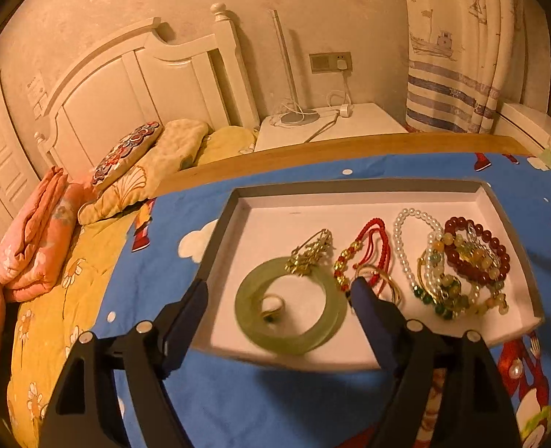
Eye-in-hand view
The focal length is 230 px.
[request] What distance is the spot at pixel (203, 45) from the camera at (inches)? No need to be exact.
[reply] Looks like 25 in.
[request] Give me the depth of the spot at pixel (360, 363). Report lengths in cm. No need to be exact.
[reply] Somewhere near 13 cm.
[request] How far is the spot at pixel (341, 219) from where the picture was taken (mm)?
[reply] Maybe 219 mm.
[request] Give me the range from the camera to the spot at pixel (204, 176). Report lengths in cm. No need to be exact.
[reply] Approximately 35 cm.
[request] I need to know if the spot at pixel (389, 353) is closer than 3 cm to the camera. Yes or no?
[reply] No.
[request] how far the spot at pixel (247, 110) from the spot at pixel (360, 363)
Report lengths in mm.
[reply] roughly 943 mm
